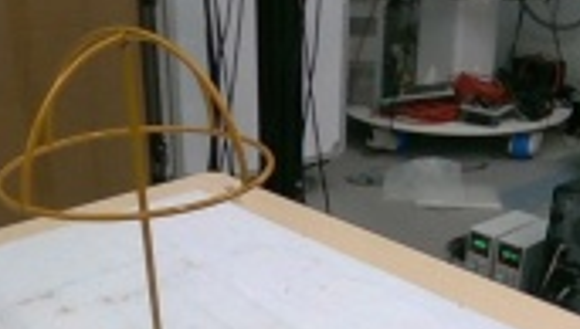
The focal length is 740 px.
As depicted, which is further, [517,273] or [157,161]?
[157,161]

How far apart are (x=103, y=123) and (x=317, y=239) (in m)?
1.630

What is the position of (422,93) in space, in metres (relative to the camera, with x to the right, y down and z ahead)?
(0.566, -0.300, 3.343)

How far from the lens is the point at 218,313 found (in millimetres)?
608

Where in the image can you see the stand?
[140,154]

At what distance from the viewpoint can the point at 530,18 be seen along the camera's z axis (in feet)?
12.599

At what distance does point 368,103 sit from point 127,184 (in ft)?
4.557

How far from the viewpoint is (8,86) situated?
6.797 ft

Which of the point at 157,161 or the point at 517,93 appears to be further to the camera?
the point at 517,93

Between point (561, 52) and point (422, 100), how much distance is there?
0.856 metres

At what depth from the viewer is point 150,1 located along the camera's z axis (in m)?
2.328

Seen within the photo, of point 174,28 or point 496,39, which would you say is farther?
point 496,39

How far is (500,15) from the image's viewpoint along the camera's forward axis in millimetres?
3755

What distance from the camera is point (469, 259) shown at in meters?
2.071

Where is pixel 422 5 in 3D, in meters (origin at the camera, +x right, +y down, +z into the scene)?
(0.575, -0.696, 3.450)

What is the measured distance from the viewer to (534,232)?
2.034 metres

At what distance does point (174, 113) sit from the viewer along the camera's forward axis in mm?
2375

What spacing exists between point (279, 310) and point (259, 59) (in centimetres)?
118.1
